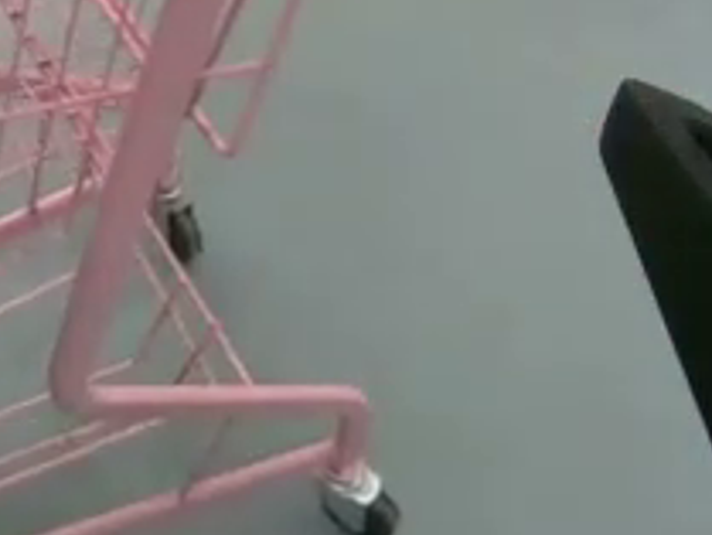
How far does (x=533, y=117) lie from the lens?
160.0 centimetres

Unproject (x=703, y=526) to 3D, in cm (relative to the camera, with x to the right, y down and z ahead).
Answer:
(33.5, 25.7, 128.3)

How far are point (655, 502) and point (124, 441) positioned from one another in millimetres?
552

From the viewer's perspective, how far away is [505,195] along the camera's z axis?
1.507 meters

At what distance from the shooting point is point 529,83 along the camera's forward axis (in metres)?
1.635

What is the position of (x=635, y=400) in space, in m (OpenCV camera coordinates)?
(0.292, 0.141, 1.363)

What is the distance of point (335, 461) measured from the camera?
1.108m

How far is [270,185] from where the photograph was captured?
4.737ft

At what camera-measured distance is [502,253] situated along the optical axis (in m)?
1.451

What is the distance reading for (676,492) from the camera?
1.303 metres

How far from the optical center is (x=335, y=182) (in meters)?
1.464

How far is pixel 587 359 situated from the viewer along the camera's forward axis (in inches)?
54.59

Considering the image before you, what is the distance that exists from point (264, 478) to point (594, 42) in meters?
0.937

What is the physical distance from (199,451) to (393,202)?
45.5cm

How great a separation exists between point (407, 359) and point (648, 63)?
0.645m

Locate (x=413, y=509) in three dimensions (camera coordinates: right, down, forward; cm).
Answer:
(5.0, 24.6, 122.8)
